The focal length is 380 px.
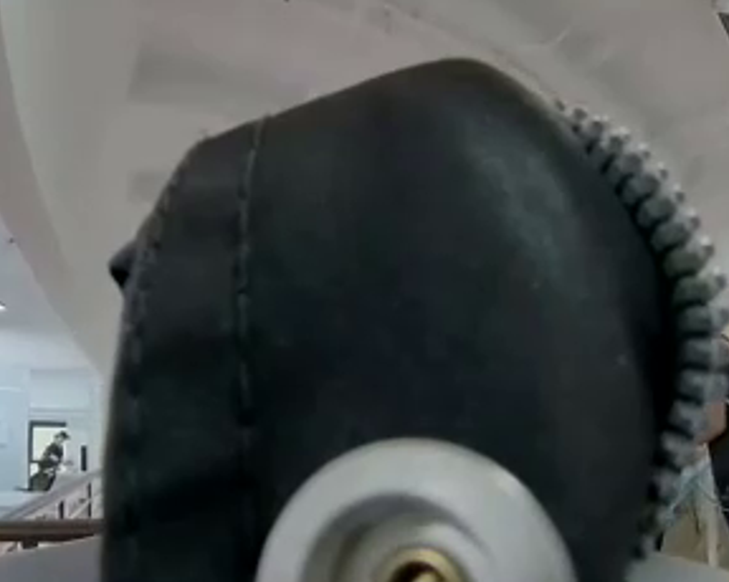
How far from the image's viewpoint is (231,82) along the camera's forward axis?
7.851ft

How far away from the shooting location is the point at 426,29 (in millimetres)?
2098

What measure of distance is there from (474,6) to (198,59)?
1765mm

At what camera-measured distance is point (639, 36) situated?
2156 millimetres

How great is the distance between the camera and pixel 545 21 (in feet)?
6.91

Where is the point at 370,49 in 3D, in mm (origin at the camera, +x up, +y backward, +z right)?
(1571, -2262, 49)

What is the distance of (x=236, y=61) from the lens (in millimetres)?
2249

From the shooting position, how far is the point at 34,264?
1.61 metres

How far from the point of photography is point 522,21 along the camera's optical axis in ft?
6.92

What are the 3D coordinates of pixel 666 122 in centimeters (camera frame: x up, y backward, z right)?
(165.1, -303.0, 294.5)

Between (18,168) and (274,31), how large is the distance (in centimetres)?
170.1

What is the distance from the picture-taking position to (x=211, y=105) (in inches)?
100.15

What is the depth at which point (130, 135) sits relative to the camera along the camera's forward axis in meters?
2.60

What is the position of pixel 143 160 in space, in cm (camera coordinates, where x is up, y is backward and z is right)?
(111.9, -288.7, -186.8)
